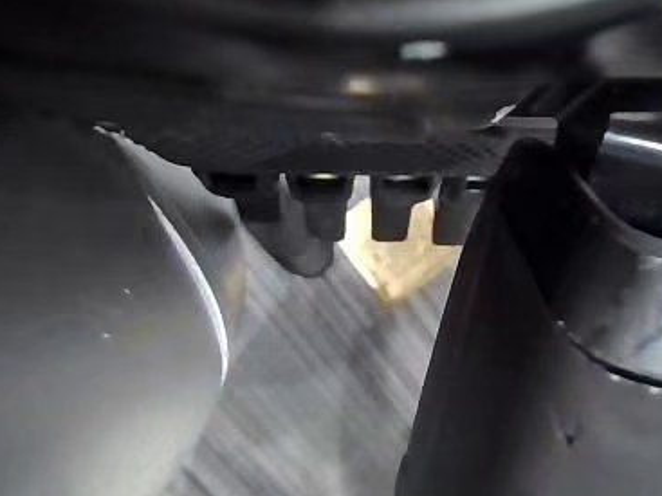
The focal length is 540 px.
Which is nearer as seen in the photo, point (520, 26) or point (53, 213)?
point (520, 26)

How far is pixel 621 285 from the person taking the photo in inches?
1.76

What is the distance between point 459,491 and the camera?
2.23 inches

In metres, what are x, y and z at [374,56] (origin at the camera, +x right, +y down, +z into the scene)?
(0.004, -0.017, 0.051)

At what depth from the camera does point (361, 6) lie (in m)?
0.05

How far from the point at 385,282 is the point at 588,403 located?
0.60m

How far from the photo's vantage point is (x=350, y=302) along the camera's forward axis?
0.64m

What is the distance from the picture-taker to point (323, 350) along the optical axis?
0.65 meters

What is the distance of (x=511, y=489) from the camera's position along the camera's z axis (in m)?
0.05

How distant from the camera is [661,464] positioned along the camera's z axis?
47mm

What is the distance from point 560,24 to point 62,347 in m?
0.07

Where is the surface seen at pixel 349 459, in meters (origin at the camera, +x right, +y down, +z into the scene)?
(0.022, 0.275, 0.676)

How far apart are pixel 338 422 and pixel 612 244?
66.0 cm

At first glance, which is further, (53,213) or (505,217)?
(53,213)

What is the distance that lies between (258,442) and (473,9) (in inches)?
26.37

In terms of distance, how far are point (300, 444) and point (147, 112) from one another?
655 mm

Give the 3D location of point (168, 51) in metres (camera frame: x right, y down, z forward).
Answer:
(-0.014, -0.017, 0.053)

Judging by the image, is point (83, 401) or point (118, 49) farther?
point (83, 401)

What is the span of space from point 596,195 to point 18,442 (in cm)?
7.8

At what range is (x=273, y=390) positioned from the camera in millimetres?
647

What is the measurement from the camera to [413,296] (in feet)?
2.14
